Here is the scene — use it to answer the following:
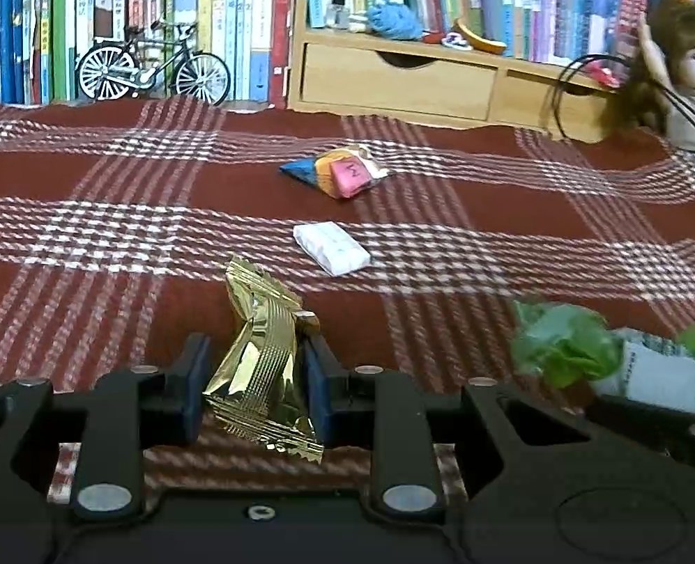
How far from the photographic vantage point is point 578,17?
0.586 metres

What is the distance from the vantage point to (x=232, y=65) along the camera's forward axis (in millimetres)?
555

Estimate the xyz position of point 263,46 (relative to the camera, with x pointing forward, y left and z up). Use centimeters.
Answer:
(54.0, 9.0, 26.6)

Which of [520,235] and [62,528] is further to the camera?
[520,235]

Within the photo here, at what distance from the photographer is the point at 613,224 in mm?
422

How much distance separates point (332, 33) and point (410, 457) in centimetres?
55.5

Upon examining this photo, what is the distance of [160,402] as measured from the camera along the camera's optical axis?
94 mm

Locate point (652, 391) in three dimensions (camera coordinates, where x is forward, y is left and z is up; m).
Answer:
(0.162, -0.111, -0.042)

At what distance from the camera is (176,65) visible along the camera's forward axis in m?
0.534

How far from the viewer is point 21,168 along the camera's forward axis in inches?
13.50

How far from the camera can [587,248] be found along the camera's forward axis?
379 mm

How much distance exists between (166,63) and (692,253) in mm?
581

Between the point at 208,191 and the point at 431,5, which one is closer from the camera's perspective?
the point at 208,191

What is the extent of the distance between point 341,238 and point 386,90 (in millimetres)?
329

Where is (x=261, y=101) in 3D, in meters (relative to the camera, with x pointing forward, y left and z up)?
(0.568, 0.096, 0.208)

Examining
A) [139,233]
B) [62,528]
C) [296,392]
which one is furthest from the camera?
[139,233]

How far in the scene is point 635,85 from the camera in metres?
0.559

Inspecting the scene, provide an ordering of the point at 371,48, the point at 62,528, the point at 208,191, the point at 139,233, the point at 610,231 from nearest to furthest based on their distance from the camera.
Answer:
the point at 62,528
the point at 139,233
the point at 208,191
the point at 610,231
the point at 371,48

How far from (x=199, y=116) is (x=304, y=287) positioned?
11.02 inches

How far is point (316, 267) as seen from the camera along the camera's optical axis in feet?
0.998

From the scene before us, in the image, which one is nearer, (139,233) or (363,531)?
(363,531)

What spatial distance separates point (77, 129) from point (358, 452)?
39.4 cm

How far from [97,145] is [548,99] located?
533 mm
